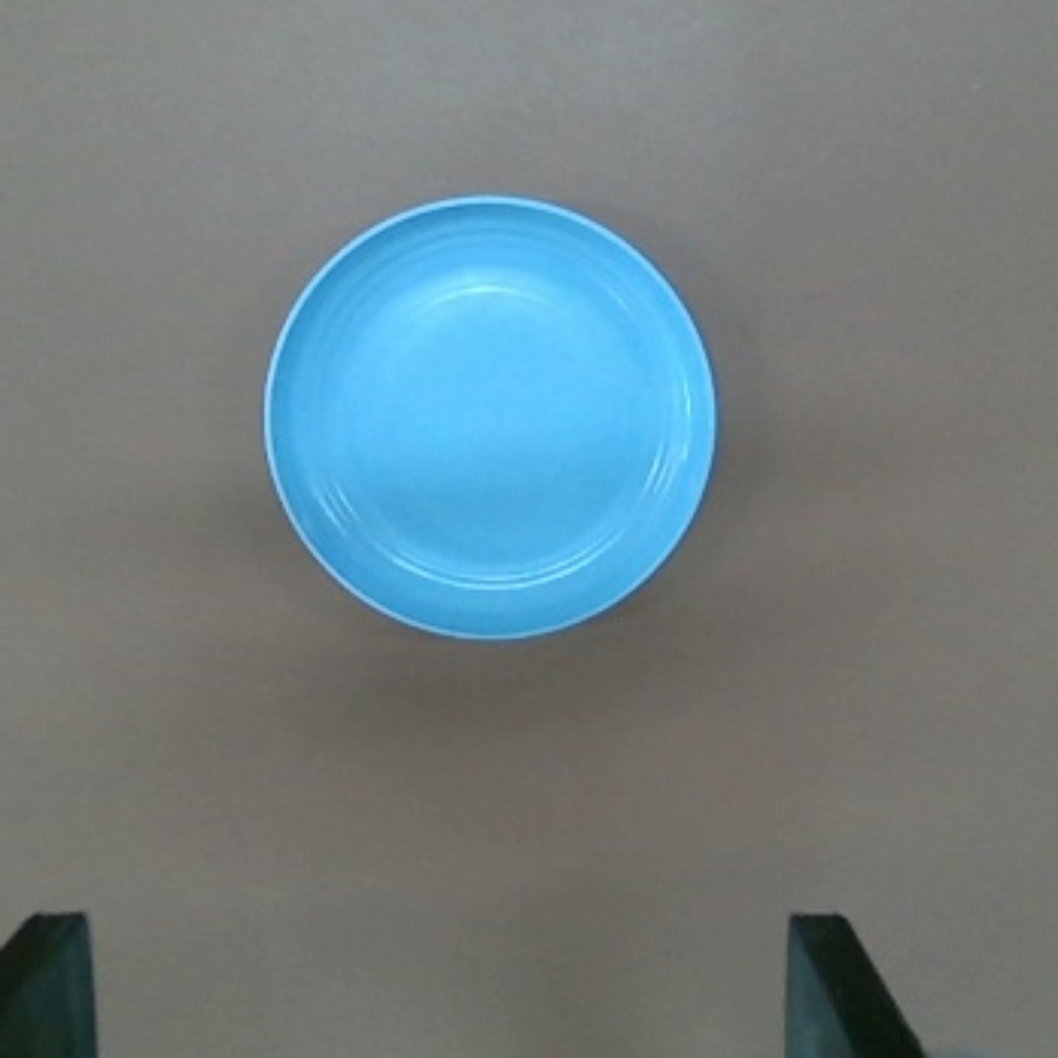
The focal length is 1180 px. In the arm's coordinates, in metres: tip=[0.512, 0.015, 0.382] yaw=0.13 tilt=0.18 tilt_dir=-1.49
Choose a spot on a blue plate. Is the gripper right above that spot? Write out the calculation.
Blue plate: pixel (490, 405)
Spot straight below the gripper: (499, 407)
Error right in the picture ≈ -0.004 m
Error up in the picture ≈ 0.001 m
Picture right, in the arm's axes = (cos(yaw), sin(yaw)) = (cos(0.13), sin(0.13)) = (0.992, 0.130)
Picture up, in the arm's axes = (-sin(yaw), cos(yaw)) = (-0.130, 0.992)
Move = error right × picture right + error up × picture up = -0.004 × (0.992, 0.130) + 0.001 × (-0.130, 0.992) = (-0.004, 0.000) m
Goal = tip + move = (0.512, 0.015) + (-0.004, 0.000) = (0.508, 0.015) m
Length of the move = √((-0.004)² + 0.000²) = 0.004 m
Lined up (within 0.02 m)? 0.004 < 0.02, so yes
